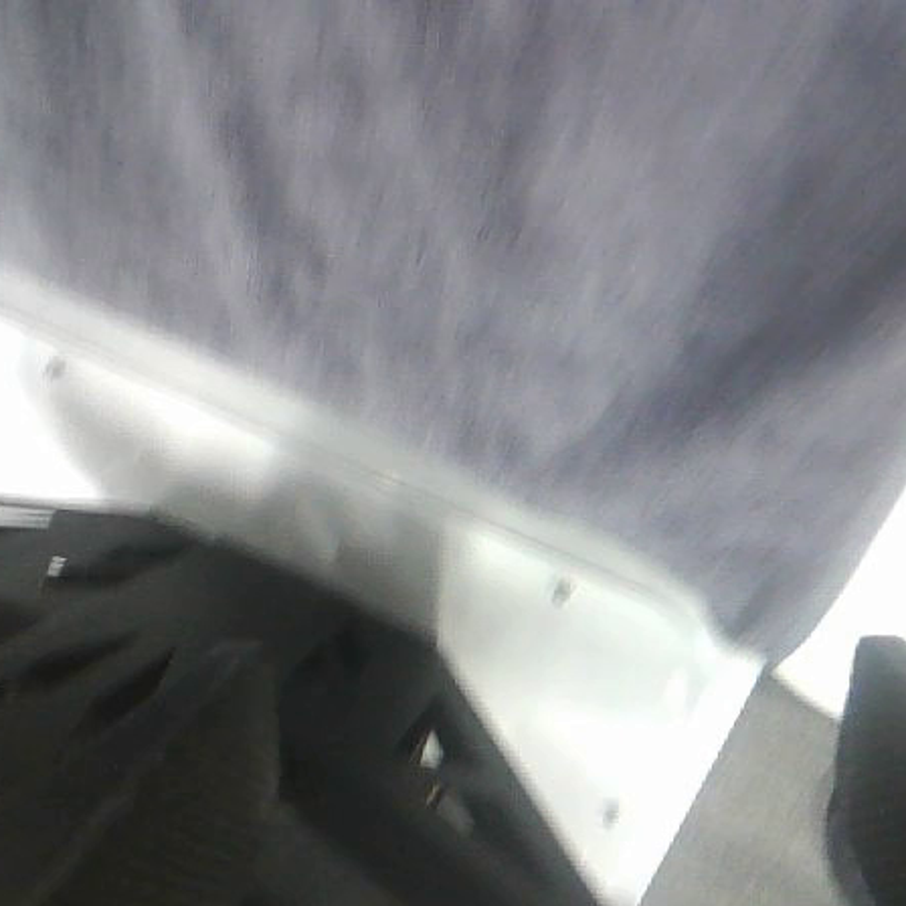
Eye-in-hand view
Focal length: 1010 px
Prompt: Find: distance between gripper tips and the towel at (516, 245). [cm] Tell me briefly.
Response: The gap between the jaw tips and the towel at (516, 245) is about 10.4 cm.

